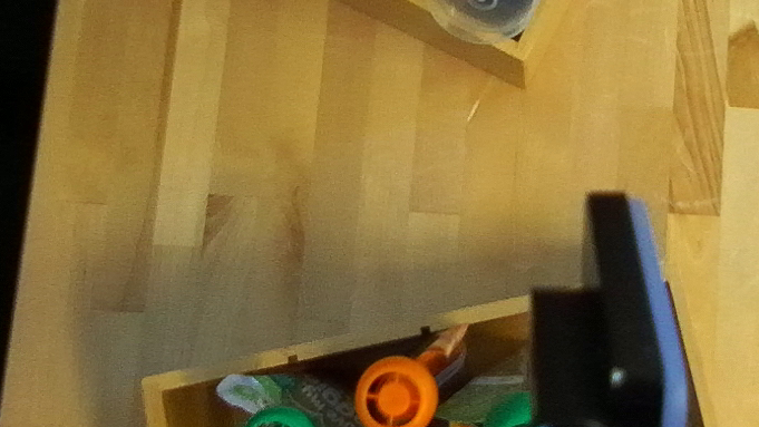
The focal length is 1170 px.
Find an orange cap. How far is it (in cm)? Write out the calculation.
Pixel: (398, 392)
Edges: (356, 398), (438, 398)
Size in the image = 438 - 356 = 82 px
Real size ≈ 3.2 cm
Distance from the camera = focal length · real size / size in the image = 1170 · 3.2 / 82 = 45.7 cm
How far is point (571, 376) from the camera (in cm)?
12.3
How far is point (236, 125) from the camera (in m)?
0.66
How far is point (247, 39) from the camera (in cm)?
66.2
